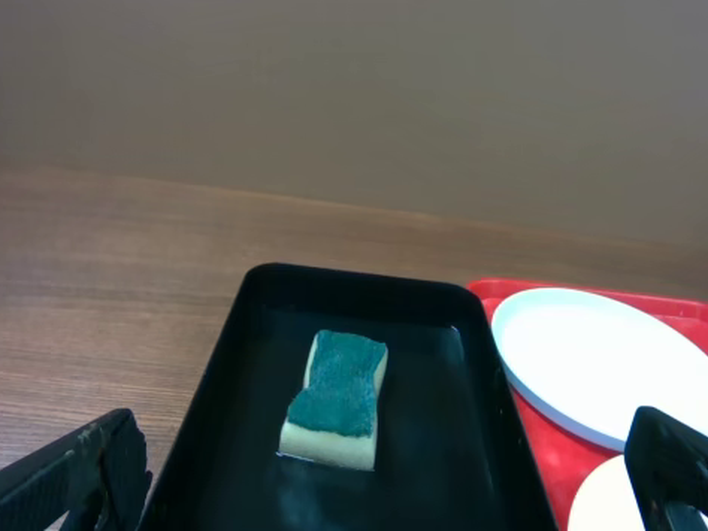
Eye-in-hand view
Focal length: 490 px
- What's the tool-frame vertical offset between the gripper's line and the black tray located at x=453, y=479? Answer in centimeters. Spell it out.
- seventeen centimetres down
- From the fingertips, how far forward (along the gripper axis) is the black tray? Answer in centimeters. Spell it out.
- thirteen centimetres
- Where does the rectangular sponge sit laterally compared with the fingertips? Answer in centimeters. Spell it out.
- three centimetres left
